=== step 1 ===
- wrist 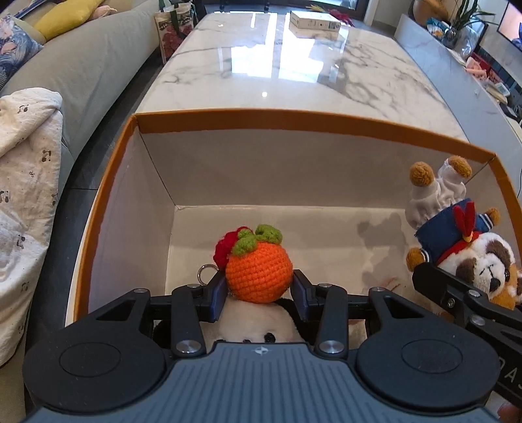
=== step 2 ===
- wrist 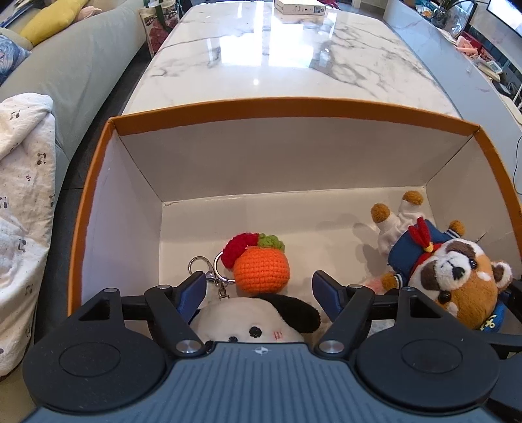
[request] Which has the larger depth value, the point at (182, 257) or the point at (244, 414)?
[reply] I'd go with the point at (182, 257).
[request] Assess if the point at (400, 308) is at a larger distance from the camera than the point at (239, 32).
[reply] No.
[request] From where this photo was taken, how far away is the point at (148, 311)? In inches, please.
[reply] Its depth is about 3.4 in.
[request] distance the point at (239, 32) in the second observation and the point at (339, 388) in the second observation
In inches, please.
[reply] It comes to 23.2 in.
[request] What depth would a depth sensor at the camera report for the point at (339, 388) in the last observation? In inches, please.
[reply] The depth is 1.7 in.
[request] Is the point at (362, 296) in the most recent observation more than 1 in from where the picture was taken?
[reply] Yes.
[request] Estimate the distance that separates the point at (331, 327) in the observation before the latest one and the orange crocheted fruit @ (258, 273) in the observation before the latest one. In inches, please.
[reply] Around 2.1 in, point to point.
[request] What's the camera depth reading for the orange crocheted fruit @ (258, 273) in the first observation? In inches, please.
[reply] About 4.6 in.
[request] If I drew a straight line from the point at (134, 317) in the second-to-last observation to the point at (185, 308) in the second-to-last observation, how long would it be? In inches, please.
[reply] Around 0.8 in.
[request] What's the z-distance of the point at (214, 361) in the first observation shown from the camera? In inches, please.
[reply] Around 2.2 in.
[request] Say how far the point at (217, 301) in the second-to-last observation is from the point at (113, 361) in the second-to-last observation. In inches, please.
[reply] About 2.5 in, straight-line.
